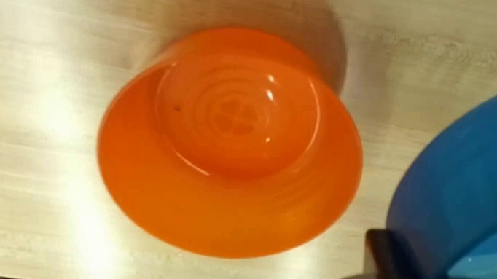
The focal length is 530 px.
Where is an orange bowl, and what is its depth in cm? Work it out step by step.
Pixel: (230, 145)
Edges: (161, 53), (292, 247)
Size in the image = √((292 - 161)² + (247 - 53)²) = 234 px
Real size ≈ 11.9 cm
Depth = focal length · real size / size in the image = 530 · 11.9 / 234 = 27.0 cm
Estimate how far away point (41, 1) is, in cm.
23.6
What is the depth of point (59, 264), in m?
0.361
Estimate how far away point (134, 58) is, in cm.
25.7
